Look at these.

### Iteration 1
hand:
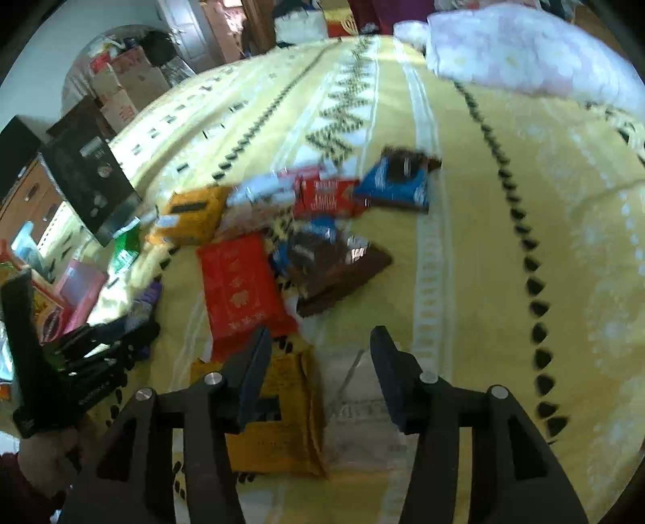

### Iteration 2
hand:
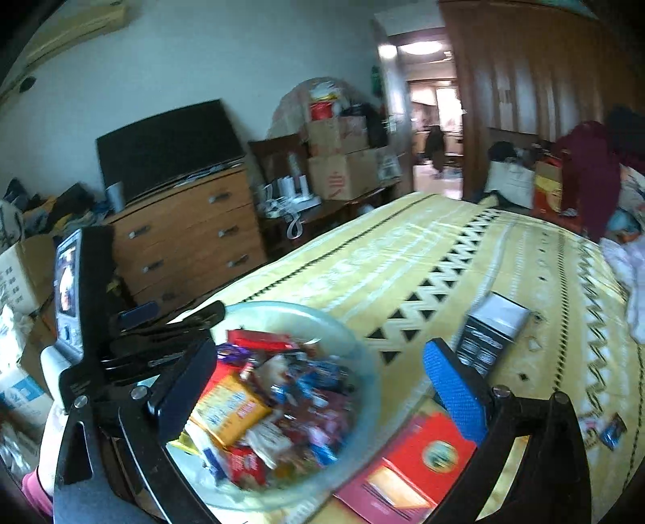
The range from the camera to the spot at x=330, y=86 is 1484 mm.
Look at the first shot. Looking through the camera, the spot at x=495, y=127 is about 227 mm away.
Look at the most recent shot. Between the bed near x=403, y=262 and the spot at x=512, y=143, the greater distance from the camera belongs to the spot at x=512, y=143.
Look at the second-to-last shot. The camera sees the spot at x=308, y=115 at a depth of 319 mm.
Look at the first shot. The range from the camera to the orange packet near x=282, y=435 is 107 mm.
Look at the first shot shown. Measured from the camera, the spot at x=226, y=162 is 286 mm away.
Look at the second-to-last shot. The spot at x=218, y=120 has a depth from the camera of 375 mm.
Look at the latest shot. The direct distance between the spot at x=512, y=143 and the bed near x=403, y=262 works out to 1543 mm.
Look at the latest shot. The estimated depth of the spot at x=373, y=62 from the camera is 1982 mm.
